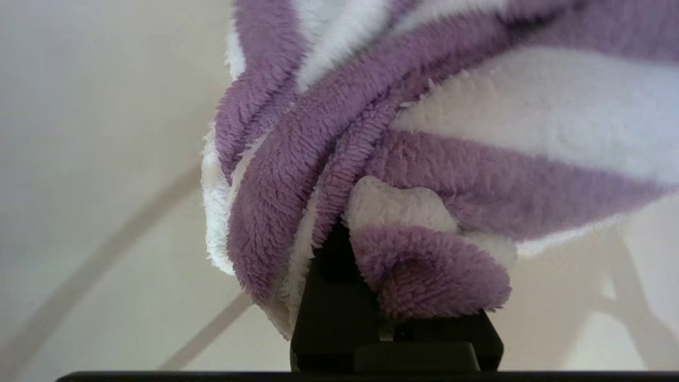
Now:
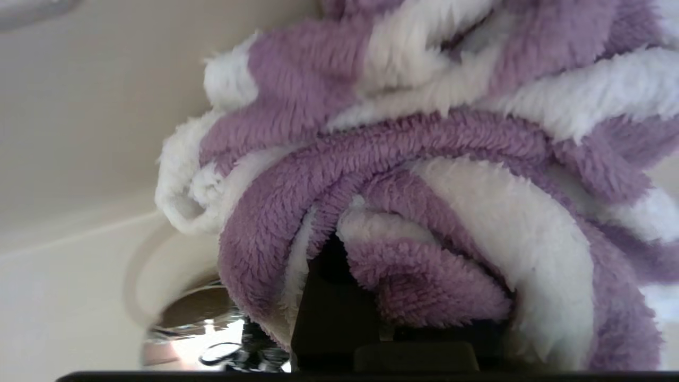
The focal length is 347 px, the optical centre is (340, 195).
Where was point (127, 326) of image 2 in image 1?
out of view
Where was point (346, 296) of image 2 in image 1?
on the gripper
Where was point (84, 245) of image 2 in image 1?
out of view
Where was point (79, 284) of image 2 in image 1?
out of view
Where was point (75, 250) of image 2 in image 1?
out of view
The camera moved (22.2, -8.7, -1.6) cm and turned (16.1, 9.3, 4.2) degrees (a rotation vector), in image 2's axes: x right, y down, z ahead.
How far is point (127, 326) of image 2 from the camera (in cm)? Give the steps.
Same point in image 1: out of view, so can't triangulate
Depth by eye ≈ 17.4 cm
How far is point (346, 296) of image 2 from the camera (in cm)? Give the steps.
Same point in image 1: it moves with the camera, so can't triangulate
Depth by eye ≈ 8.0 cm
